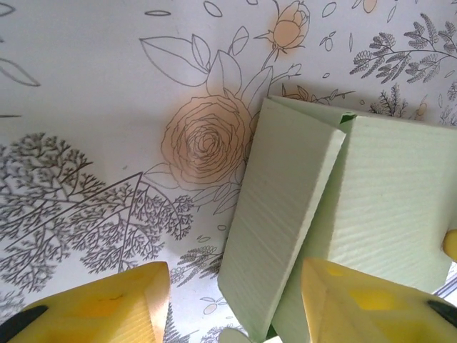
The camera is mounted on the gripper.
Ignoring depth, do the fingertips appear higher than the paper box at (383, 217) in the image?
No.

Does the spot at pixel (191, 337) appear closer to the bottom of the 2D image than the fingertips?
Yes.

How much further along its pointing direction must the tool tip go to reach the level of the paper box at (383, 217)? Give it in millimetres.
Approx. 27 millimetres.

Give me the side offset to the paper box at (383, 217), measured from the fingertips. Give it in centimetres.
6.2 centimetres right.

